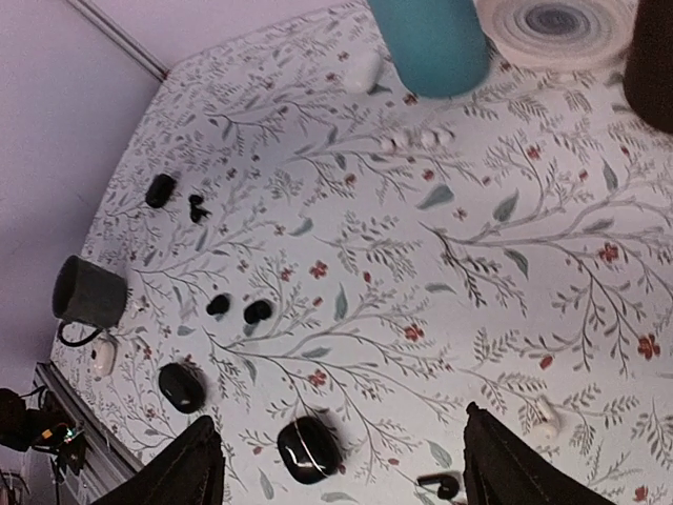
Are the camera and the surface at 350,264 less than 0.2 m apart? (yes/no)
No
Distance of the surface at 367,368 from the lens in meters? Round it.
0.27 m
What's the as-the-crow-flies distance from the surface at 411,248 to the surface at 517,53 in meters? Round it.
0.22 m
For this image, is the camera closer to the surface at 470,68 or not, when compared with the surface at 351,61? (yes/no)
Yes
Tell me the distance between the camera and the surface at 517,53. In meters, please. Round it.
0.28 m
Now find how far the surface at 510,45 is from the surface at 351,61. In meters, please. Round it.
0.20 m
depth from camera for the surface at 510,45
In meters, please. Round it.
0.30 m
